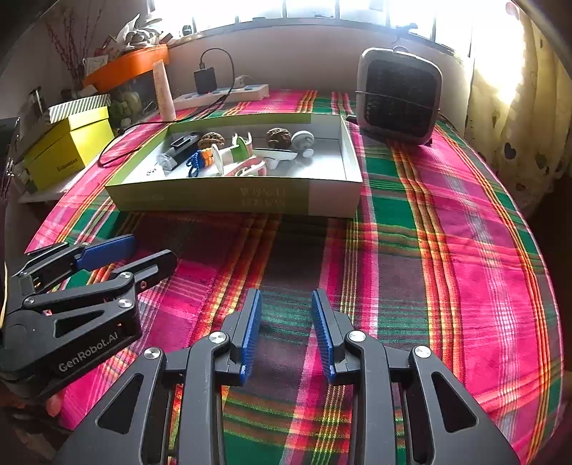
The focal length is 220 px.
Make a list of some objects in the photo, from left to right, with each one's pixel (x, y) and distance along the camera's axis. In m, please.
1. pink cylinder: [165, 104]; 0.341 m
2. blue braided rope: [196, 161]; 0.207 m
3. black power adapter: [205, 79]; 0.395 m
4. white power strip: [249, 92]; 0.390 m
5. white toy figure: [301, 141]; 0.221 m
6. green cardboard box: [328, 183]; 0.143 m
7. black portable heater: [398, 92]; 0.205 m

